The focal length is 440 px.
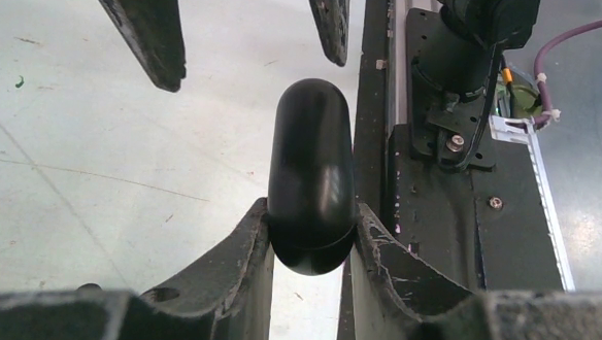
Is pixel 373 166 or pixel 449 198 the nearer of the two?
pixel 449 198

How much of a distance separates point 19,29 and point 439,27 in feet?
1.110

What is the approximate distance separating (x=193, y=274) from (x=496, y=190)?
11.78 inches

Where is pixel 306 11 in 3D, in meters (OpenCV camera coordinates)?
(0.006, -0.158, 0.439)

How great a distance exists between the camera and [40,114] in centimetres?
31.7

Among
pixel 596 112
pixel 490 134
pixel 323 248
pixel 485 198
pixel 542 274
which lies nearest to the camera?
pixel 323 248

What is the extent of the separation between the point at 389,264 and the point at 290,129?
2.11 inches

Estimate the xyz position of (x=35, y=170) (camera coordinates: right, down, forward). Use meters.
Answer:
(-0.170, 0.000, 0.291)

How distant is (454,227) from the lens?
0.310 metres

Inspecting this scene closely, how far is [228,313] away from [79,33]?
0.371 metres

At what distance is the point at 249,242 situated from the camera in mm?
107

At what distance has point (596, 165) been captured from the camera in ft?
1.214

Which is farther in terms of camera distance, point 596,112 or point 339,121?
point 596,112

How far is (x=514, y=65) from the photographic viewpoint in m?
0.438

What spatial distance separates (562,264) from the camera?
30.4 centimetres

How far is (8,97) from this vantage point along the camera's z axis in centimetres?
32.2

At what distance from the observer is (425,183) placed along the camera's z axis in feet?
1.082

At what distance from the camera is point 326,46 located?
0.405 feet

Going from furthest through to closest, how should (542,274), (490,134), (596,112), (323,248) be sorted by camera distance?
(596,112) → (490,134) → (542,274) → (323,248)

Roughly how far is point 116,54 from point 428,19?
11.61 inches

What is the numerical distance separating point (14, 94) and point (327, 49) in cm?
29.2

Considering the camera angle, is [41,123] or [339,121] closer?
[339,121]

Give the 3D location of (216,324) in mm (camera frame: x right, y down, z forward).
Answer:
(-12, 21, 63)
